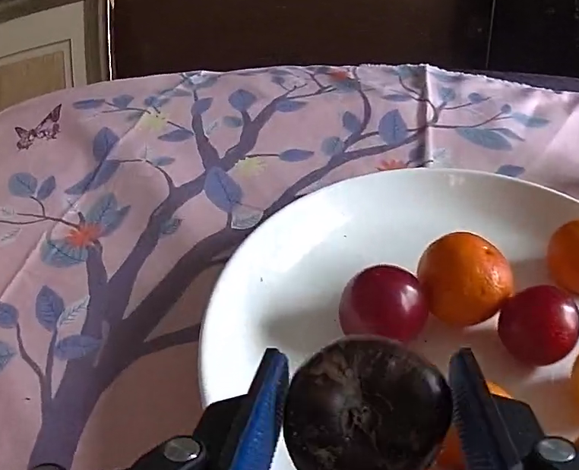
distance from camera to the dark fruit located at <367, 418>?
0.101 m
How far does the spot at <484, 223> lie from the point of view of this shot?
0.271 m
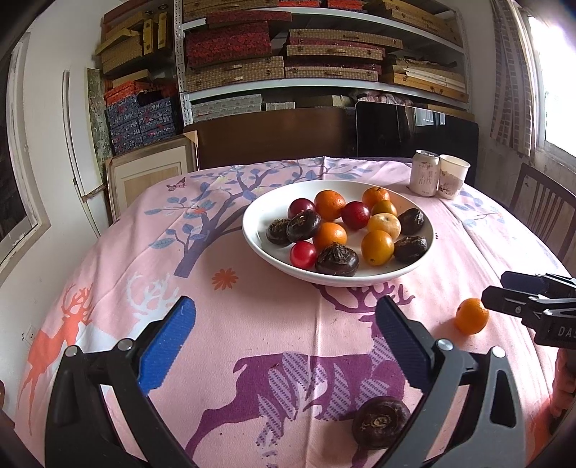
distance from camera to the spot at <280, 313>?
0.201 m
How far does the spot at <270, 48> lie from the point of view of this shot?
0.782 m
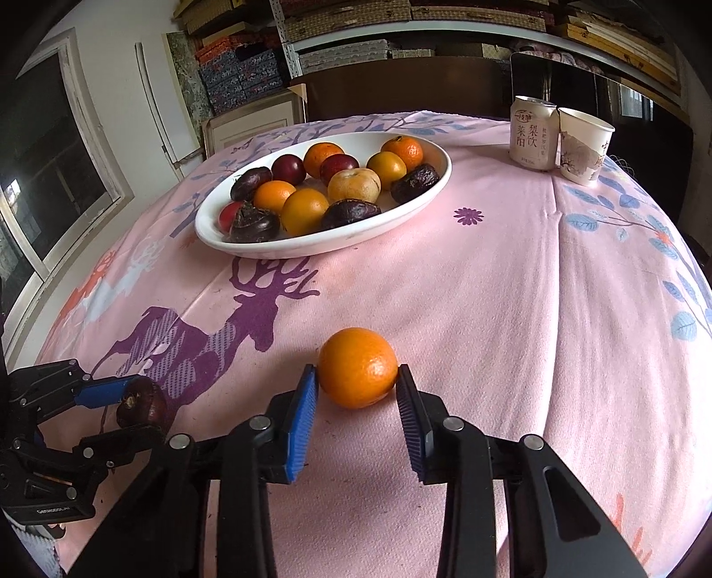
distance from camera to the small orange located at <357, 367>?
0.107 m
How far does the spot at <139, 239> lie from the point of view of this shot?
0.316 m
